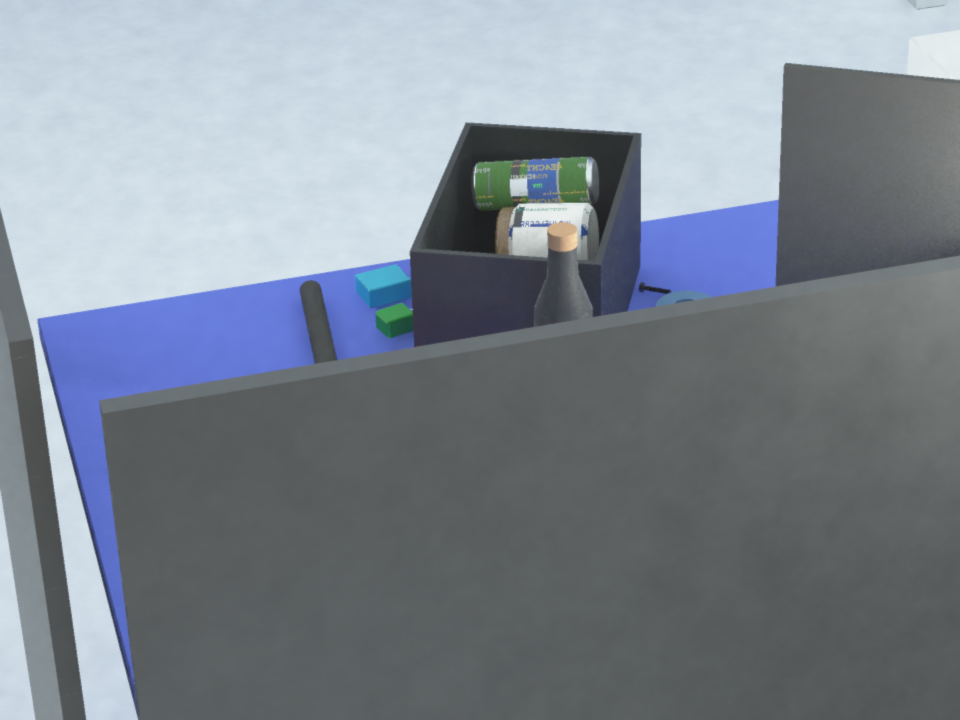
Say the depth of the can @ [534, 182].
282 cm.
Which lies at the greater depth: the plug @ [394, 320] or the spot at pixel [375, 34]?
The spot at pixel [375, 34].
Determine whether the block @ [383, 286] or the spot at pixel [535, 114] is closer to the camera.
The block @ [383, 286].
How long would a straight line from the block @ [383, 286] to the plug @ [394, 320] be?
7 cm.
the spot at pixel [557, 125] further than 900 cm from cam
Yes or no?
No.
Say how far the spot at pixel [488, 246] is from the can @ [534, 182].
20 cm.
